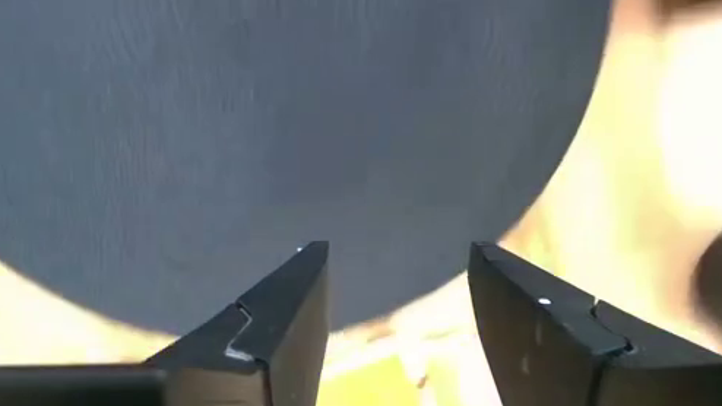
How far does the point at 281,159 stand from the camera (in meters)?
0.250

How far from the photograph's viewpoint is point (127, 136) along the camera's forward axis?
245mm

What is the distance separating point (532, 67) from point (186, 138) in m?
0.183

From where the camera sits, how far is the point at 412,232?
10.32 inches

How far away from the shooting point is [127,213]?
25.4cm

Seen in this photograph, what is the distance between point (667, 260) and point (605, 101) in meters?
0.102

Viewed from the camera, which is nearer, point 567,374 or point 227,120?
point 567,374

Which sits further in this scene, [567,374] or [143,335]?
[143,335]

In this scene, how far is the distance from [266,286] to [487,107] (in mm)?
196

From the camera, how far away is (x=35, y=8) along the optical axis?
229mm

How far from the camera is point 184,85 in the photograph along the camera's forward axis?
0.240 meters

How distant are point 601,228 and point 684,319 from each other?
81 mm

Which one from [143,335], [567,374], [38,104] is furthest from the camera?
[143,335]

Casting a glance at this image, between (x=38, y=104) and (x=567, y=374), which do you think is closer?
(x=567, y=374)

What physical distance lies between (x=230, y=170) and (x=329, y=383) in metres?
0.138

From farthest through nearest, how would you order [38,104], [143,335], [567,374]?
[143,335]
[38,104]
[567,374]

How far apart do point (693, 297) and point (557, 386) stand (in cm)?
26.5

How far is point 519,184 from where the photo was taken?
10.14 inches

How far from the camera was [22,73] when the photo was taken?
23.6cm

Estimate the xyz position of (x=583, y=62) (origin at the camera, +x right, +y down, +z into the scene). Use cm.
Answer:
(11.6, -7.3, 24.3)

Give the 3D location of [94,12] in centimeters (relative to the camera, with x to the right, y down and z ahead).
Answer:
(-13.1, -9.4, 23.0)

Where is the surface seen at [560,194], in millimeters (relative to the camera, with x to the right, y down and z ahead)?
(111, -5, 263)

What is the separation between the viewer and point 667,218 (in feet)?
0.881
